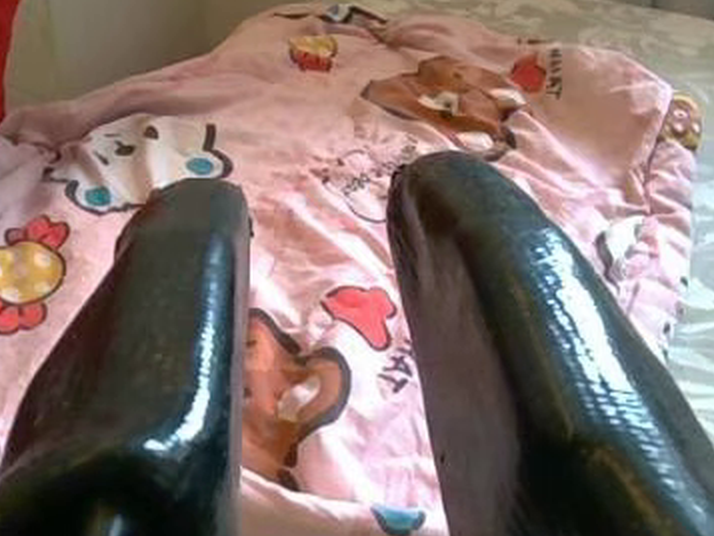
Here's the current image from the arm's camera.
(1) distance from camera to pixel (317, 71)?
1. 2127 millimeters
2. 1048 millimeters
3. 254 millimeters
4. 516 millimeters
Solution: 2
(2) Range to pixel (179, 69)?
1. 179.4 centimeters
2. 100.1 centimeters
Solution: 2
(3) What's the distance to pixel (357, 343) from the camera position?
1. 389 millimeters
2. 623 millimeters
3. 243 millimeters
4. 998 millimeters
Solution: 2
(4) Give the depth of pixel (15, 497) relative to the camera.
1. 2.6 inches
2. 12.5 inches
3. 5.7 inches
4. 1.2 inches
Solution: 1
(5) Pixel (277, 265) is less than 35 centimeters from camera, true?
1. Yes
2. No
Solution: 2
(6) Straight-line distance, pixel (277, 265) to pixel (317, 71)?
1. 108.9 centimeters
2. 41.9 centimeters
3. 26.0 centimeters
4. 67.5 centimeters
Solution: 2
